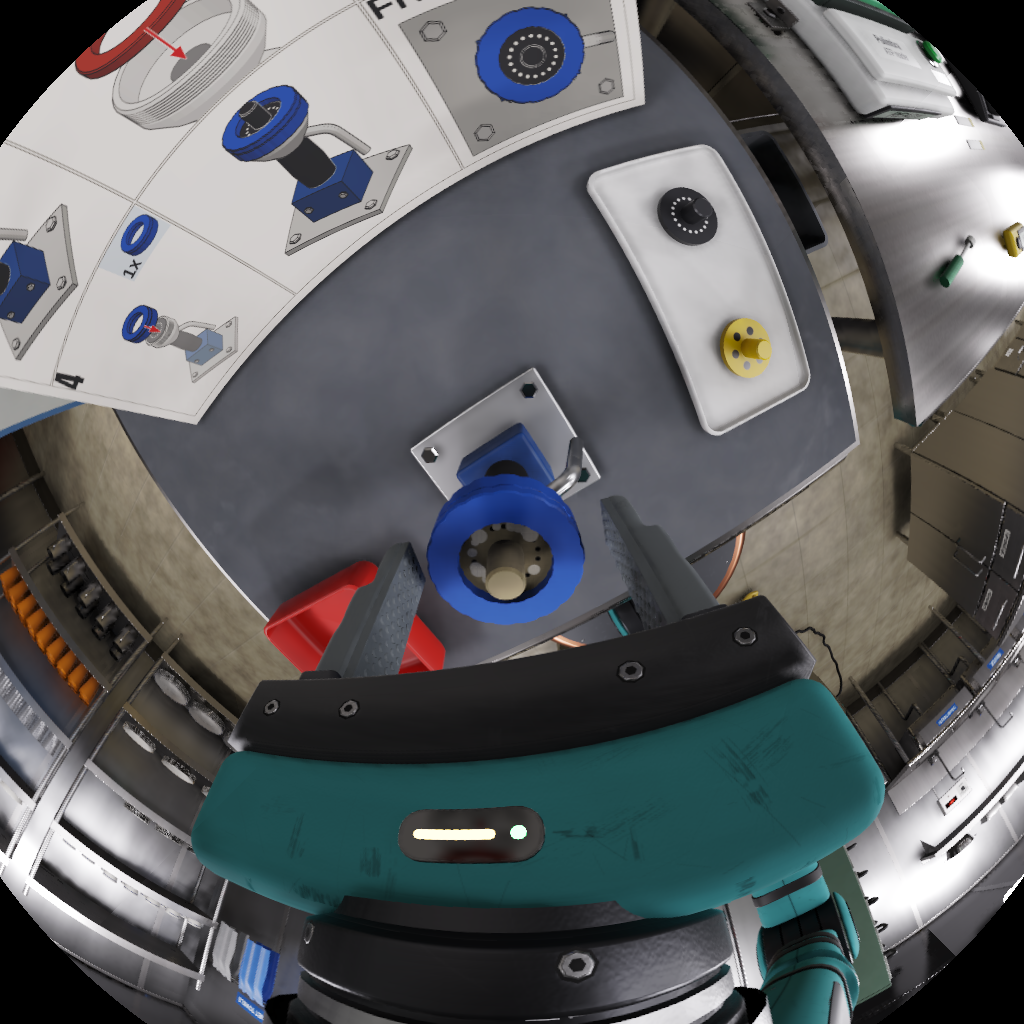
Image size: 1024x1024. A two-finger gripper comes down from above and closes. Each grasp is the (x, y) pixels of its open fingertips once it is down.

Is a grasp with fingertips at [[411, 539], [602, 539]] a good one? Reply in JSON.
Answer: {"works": true}

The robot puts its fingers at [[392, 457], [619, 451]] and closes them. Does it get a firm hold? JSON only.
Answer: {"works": false, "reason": "slips"}

